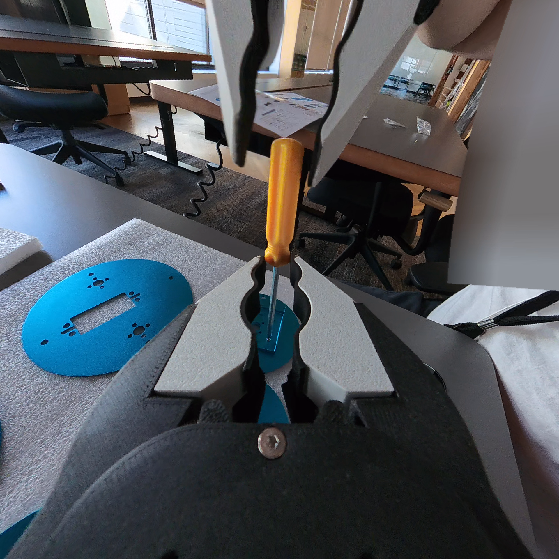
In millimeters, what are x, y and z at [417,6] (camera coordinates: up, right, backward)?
(89, 45, -77)

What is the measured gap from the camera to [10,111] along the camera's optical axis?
1194 millimetres

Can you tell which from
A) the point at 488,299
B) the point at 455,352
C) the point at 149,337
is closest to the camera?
the point at 149,337

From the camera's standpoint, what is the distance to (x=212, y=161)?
2211 mm

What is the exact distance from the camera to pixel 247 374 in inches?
2.81

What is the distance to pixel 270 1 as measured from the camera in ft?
0.332

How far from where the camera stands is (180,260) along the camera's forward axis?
25.4 cm

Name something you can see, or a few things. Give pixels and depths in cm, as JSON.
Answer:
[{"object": "small blue disc", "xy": [272, 360], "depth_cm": 18.8}, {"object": "foam sheet", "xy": [151, 242], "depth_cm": 26.7}, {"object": "orange-handled screwdriver", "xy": [282, 196], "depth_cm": 12.1}, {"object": "blue bracket", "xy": [273, 341], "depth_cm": 19.9}, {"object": "slotted blue disc", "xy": [60, 332], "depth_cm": 17.7}, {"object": "bench", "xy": [60, 187], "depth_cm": 32.2}]

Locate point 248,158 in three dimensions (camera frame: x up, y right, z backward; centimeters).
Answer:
(124.2, -31.8, -240.2)

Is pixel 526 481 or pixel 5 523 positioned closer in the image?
pixel 5 523

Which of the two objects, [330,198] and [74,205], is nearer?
[74,205]

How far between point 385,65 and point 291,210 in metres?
0.066

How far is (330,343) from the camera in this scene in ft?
0.255

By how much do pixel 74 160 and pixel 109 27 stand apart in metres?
1.806

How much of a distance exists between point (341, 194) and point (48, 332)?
1.015 metres

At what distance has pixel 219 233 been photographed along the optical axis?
301 millimetres

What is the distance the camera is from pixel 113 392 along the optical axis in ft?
0.210

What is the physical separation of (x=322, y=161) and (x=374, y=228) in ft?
3.031
